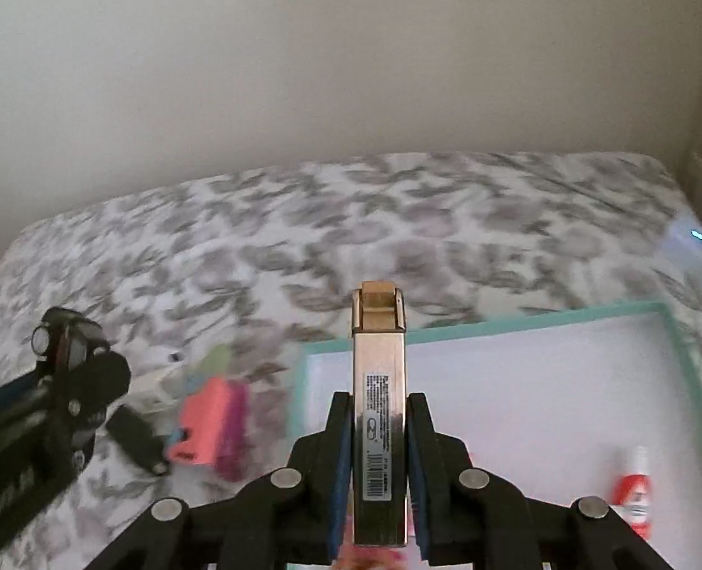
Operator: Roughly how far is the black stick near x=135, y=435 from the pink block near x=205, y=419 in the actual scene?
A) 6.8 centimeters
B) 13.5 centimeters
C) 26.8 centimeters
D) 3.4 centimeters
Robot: A)
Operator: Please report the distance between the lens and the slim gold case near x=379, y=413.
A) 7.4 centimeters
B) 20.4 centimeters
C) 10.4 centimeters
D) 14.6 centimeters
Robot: C)
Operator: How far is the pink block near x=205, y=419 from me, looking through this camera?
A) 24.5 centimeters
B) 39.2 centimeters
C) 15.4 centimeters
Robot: A)
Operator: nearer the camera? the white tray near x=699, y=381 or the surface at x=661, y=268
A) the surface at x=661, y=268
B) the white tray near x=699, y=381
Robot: B)
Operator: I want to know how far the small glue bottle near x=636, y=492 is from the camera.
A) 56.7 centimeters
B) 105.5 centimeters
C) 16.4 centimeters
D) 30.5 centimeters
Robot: C)
